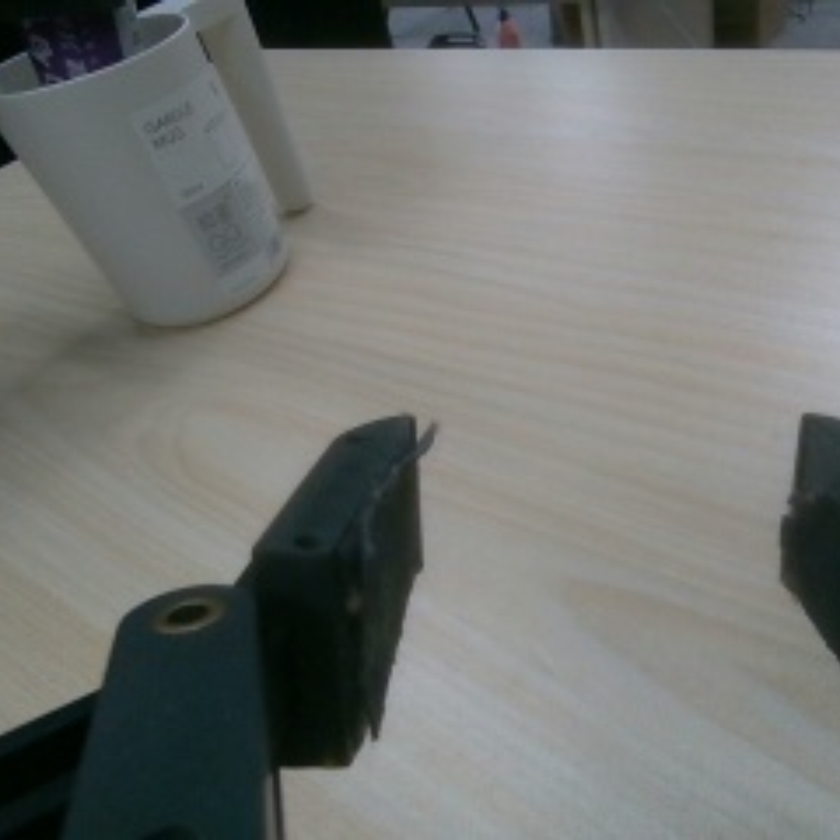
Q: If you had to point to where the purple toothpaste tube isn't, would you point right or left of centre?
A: right
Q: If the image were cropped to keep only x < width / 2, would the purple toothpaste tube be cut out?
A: no
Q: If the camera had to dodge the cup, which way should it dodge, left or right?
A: right
